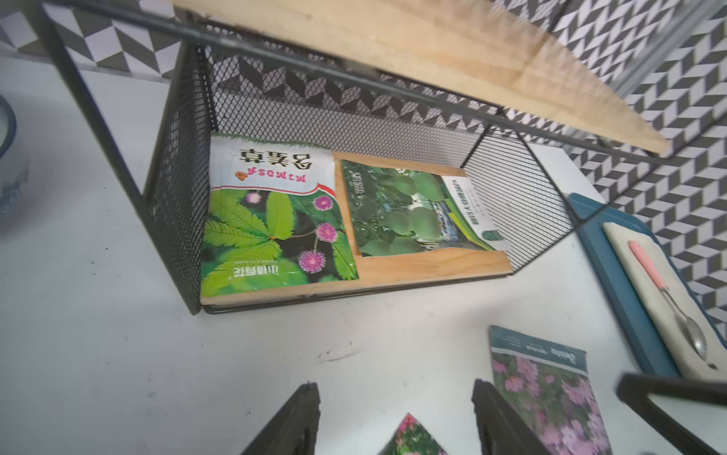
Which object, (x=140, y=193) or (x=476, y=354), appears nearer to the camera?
(x=140, y=193)

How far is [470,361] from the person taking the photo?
22.4 centimetres

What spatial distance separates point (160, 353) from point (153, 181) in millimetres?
105

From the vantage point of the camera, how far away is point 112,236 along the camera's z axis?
0.569 feet

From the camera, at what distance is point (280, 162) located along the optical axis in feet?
0.83

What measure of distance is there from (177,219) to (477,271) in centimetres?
25.2

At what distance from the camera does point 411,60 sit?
0.09 meters

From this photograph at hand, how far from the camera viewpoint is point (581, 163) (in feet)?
2.05

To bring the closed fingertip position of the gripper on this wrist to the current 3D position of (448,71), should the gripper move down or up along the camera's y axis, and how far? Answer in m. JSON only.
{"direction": "up", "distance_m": 0.112}

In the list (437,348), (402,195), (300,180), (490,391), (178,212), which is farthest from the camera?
(402,195)

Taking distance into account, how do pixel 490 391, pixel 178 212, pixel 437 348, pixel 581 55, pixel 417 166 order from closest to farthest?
pixel 490 391 < pixel 178 212 < pixel 437 348 < pixel 417 166 < pixel 581 55

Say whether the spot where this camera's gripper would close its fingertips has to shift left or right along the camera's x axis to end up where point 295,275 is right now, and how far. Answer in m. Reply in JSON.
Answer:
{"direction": "left", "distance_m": 0.063}

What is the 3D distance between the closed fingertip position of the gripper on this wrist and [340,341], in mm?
104

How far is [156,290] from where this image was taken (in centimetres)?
16.7

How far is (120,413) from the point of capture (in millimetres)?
133

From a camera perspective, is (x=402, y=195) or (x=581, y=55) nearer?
(x=402, y=195)

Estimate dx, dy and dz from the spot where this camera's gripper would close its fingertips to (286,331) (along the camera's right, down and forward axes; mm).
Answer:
(-66, 13, 87)

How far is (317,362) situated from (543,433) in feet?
0.64

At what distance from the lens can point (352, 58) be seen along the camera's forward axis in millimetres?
86

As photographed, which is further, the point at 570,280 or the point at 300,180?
the point at 570,280

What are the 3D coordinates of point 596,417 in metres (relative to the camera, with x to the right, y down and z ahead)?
(0.206, 0.158, 0.238)

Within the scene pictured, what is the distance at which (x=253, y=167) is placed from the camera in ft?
0.78

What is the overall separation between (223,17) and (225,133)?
21.3cm

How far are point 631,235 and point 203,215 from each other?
2.005ft

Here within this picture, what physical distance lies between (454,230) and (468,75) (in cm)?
19.3

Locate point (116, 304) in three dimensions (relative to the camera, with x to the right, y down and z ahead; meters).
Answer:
(-0.161, 0.038, 0.156)

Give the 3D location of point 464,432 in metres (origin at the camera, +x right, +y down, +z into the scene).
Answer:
(0.065, 0.137, 0.191)
